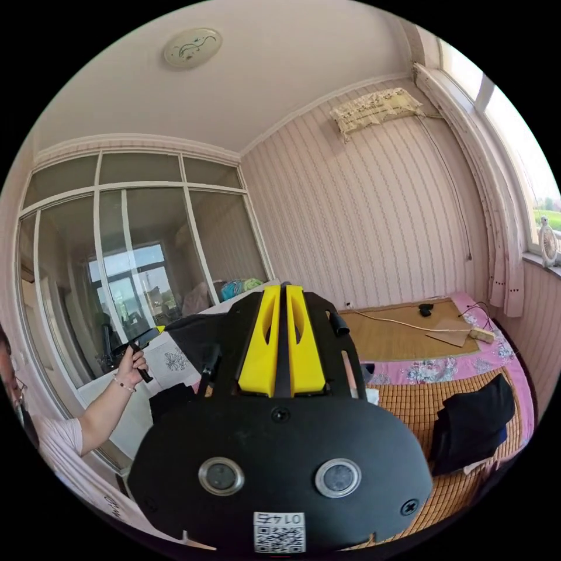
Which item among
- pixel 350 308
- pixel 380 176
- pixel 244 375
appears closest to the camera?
pixel 244 375

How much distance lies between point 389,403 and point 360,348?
0.538 meters

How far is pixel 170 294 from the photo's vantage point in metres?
1.283

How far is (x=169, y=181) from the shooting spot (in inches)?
49.86

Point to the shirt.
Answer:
(196, 333)

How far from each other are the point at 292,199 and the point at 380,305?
1562 mm

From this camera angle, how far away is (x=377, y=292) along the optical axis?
154.9cm

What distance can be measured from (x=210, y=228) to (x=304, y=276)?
49.61 inches

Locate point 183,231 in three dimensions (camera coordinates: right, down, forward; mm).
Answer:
(-1000, -547, 1442)

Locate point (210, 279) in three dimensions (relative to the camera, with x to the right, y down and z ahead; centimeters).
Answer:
(-73.2, -6.0, 158.5)

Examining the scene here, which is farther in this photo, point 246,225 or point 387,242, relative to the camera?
point 246,225

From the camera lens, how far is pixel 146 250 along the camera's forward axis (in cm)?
115.4

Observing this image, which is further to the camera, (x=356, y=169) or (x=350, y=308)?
(x=350, y=308)

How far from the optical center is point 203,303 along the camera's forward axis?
1511mm

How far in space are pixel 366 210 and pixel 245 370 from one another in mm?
1734

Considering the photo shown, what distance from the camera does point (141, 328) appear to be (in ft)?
3.307

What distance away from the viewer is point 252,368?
0.207ft

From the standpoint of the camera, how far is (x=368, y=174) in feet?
4.047
